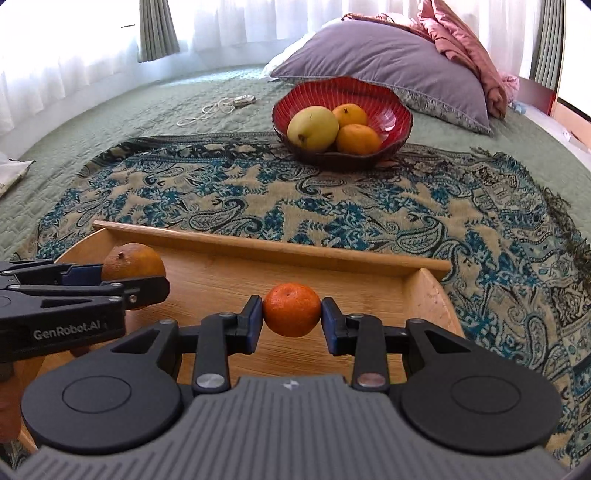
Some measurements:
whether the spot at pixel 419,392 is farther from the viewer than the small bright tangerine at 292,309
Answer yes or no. no
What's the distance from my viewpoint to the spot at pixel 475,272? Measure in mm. 223
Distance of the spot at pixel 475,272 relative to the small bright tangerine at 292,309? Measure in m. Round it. 0.20
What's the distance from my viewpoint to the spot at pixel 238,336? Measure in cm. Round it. 9
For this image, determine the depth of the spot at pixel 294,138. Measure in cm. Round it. 36
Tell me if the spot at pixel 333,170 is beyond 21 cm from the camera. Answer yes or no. yes
